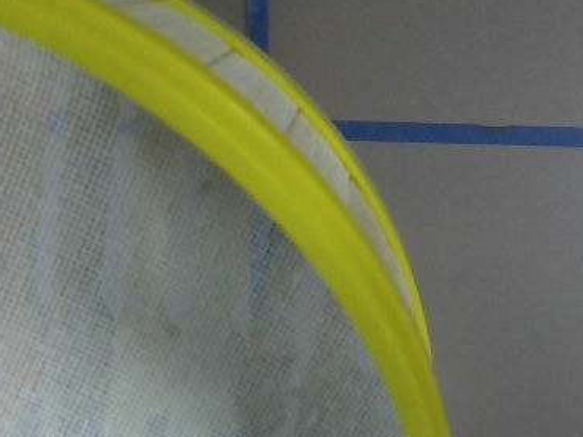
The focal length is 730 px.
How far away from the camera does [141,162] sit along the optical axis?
17.9cm

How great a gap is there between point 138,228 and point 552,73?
0.24m

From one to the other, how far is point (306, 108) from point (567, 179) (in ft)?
0.83

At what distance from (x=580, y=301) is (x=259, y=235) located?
26.1 cm

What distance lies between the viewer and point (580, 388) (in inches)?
15.51

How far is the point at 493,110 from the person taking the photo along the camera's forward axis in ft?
1.14

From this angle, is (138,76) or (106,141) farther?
(106,141)

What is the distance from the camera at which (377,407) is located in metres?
0.17

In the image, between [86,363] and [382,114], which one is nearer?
[86,363]

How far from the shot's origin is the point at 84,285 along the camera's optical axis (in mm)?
197

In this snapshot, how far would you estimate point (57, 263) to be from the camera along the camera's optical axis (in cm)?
19.5

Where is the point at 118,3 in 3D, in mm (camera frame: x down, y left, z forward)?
(-35, 28, 123)

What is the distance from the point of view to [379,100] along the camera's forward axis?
1.148 ft

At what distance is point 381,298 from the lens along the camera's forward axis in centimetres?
12.9

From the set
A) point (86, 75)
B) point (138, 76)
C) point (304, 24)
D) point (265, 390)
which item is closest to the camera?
point (138, 76)

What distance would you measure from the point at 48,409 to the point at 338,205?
122 mm

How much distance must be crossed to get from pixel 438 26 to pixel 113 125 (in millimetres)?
208

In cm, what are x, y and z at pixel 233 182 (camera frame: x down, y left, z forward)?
(-0.8, 1.3, 17.1)

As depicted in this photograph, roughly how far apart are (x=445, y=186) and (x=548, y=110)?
63 mm

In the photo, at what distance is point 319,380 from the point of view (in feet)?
0.60

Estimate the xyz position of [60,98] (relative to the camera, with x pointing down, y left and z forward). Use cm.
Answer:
(-2.8, 5.3, 17.6)

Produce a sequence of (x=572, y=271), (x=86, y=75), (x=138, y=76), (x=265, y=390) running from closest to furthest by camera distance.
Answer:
(x=138, y=76), (x=86, y=75), (x=265, y=390), (x=572, y=271)
